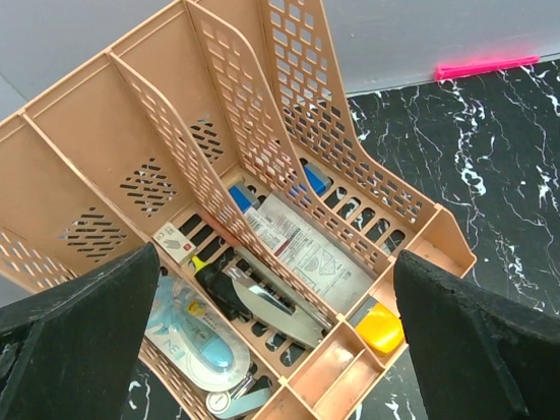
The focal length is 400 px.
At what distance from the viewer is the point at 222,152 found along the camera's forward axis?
0.520 m

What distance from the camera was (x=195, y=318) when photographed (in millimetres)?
449

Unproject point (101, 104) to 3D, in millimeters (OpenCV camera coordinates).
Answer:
(-153, -90, 338)

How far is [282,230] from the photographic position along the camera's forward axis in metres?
0.506

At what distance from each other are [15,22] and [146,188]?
0.245m

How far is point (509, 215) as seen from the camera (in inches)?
19.95

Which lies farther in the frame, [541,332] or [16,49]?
[16,49]

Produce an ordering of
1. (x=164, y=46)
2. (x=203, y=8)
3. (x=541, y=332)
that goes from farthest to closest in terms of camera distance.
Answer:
1. (x=164, y=46)
2. (x=203, y=8)
3. (x=541, y=332)

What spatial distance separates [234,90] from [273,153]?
83mm

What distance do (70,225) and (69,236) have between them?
17 millimetres

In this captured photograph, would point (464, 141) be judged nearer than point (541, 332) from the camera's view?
No

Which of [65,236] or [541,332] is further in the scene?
[65,236]

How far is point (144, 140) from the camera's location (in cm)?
40.1

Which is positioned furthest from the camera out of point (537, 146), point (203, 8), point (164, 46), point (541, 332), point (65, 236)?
point (537, 146)

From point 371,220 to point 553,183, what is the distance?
246 mm

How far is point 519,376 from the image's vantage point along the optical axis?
7.0cm

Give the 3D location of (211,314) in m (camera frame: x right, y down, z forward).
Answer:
(-0.080, 0.123, 0.469)

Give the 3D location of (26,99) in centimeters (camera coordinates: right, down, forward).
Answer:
(-35.6, -15.6, 55.1)

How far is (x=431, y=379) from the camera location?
110 mm

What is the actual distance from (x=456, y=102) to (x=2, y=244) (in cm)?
58.8

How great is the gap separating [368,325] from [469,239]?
7.35 inches

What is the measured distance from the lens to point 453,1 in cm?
52.1

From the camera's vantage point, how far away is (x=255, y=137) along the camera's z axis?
1.462ft
